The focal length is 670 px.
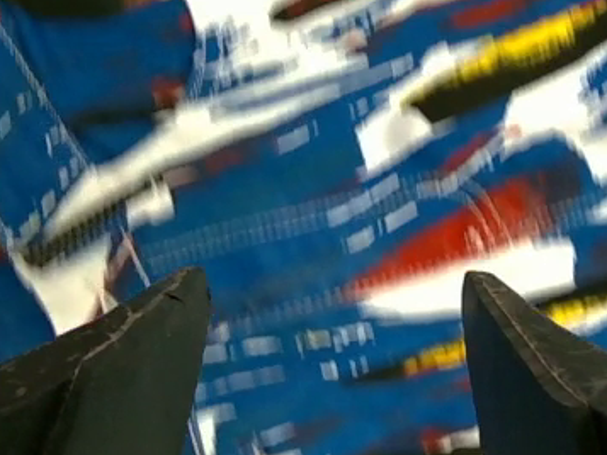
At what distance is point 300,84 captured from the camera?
0.897ft

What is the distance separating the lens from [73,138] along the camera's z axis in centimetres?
26.3

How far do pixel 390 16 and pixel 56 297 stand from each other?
0.577 ft

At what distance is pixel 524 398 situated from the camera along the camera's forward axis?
0.091m

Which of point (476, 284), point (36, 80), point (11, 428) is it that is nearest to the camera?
point (11, 428)

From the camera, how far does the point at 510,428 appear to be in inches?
3.93

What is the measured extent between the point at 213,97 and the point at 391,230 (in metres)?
0.092

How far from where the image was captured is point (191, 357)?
13.8cm

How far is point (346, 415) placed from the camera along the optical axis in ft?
0.959

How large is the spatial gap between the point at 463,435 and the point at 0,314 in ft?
0.660

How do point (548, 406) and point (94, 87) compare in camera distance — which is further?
point (94, 87)

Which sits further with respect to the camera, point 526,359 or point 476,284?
point 476,284

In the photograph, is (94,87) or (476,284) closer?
(476,284)

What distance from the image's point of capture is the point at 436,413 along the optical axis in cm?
29.8

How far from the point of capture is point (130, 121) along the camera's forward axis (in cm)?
26.6

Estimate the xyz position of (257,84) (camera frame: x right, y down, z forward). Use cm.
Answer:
(-1.8, -5.8, 27.1)

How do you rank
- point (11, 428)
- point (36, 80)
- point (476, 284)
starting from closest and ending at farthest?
point (11, 428), point (476, 284), point (36, 80)

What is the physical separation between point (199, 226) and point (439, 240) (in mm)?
102

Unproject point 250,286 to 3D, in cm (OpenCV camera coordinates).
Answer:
(-2.1, 2.4, 28.0)

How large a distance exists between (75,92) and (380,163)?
0.124 meters

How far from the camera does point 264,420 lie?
0.287 metres

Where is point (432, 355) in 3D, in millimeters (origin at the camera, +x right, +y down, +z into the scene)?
(57, 56, 294)
